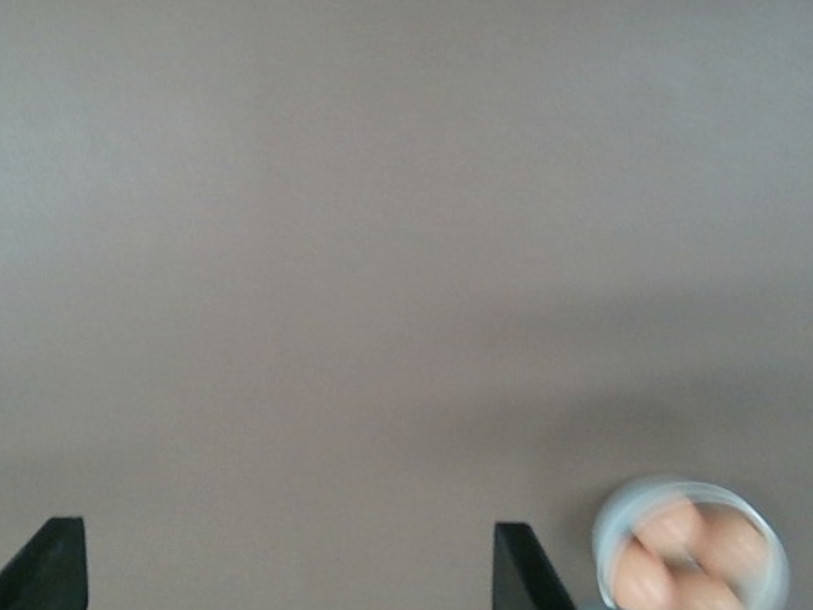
From the lens, the egg at pixel 643,578 is about 463 millimeters away.
Centering the claw on the egg at pixel 643,578 means moving it 216 millimeters to the right and 172 millimeters down.
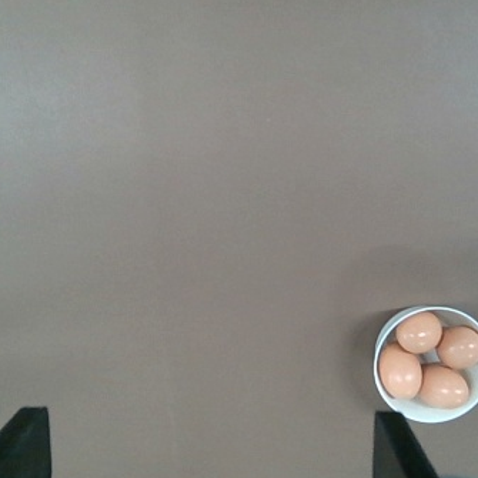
From the lens, the egg at pixel 400,368 is about 540 millimeters away.
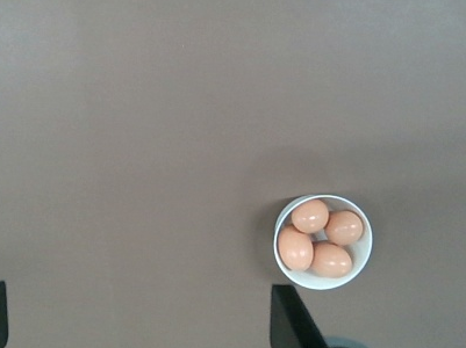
From the lens, the egg at pixel 294,245 is about 540 millimeters away.
